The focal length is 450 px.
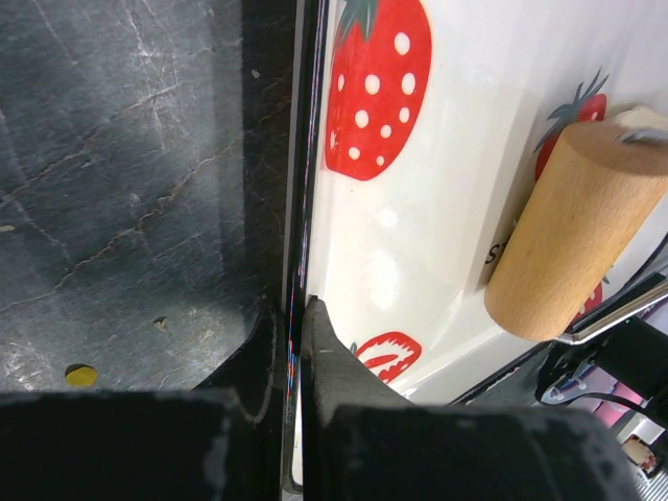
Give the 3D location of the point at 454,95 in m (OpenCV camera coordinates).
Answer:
(0.038, -0.049, 0.145)

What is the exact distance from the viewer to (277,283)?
0.476ft

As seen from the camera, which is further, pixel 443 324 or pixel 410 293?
pixel 443 324

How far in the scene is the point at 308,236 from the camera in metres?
0.133

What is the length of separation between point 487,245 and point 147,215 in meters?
0.163

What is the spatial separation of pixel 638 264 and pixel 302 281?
40.4 cm

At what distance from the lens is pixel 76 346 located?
111 mm

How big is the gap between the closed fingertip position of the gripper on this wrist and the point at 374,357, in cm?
7.4

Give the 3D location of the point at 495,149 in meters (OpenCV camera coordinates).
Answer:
(0.061, -0.038, 0.177)

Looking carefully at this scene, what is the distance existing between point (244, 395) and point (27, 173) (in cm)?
6.0

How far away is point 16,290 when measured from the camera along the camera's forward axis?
0.094 m

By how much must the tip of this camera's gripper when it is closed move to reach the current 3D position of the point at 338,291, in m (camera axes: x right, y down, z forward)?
(0.015, -0.004, 0.016)

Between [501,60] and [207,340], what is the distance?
0.427ft

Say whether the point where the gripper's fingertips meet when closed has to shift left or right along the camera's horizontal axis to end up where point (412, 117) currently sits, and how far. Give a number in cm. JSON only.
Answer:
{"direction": "right", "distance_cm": 3.7}

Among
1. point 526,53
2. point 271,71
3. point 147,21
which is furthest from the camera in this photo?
point 526,53

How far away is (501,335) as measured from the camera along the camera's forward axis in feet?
0.999

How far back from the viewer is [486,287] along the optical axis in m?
0.239

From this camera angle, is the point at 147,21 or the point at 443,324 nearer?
the point at 147,21

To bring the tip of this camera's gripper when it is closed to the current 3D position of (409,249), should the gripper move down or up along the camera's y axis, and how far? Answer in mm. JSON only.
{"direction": "up", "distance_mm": 19}

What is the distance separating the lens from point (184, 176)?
10.4 centimetres

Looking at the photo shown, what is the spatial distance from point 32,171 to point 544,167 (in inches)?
7.82

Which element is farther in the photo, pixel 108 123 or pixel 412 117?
pixel 412 117

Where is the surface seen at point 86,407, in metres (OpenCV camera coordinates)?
(-0.018, 0.012, 0.032)

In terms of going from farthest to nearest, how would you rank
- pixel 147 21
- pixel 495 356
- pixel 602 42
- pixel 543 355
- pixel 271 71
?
pixel 543 355 > pixel 495 356 > pixel 602 42 > pixel 271 71 > pixel 147 21

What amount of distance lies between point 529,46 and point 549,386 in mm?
389

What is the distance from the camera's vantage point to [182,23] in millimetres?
86

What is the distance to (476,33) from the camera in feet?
0.445
